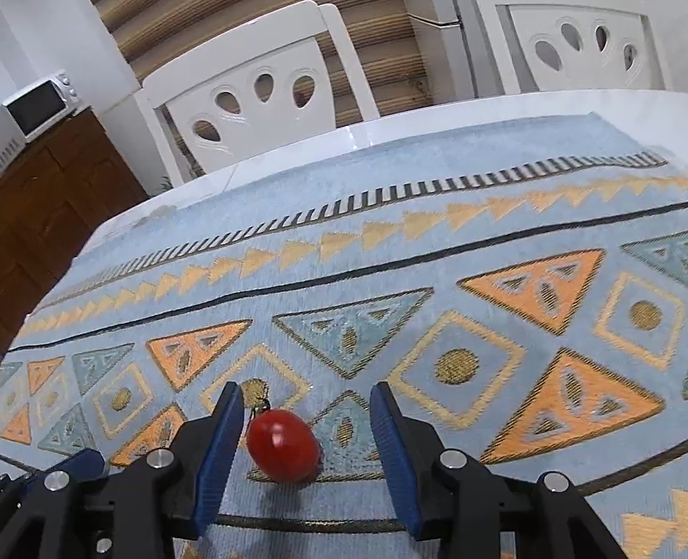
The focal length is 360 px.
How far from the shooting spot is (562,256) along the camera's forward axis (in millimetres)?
162

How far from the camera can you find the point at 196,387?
17.8 centimetres

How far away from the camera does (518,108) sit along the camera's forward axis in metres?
0.329

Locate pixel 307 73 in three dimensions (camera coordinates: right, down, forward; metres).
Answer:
(-0.047, -0.318, 0.484)

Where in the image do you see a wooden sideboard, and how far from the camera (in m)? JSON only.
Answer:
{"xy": [21, 245], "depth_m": 0.871}

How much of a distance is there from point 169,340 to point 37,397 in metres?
0.168

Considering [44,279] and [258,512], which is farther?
[44,279]

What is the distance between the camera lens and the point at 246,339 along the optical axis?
7.47 inches

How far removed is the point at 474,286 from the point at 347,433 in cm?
9.2

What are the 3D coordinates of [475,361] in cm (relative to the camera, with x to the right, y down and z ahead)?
(5.8, 3.4, 14.6)

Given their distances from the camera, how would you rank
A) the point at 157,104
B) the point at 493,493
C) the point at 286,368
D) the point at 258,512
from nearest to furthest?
the point at 493,493
the point at 258,512
the point at 286,368
the point at 157,104

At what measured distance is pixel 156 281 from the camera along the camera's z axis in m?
0.257

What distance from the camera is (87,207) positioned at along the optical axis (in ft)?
3.970

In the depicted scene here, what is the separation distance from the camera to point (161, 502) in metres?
0.057

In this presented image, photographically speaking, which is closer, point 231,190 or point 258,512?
point 258,512

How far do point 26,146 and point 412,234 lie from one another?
157.5cm

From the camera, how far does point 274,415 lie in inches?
5.26

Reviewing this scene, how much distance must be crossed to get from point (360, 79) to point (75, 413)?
0.538 metres
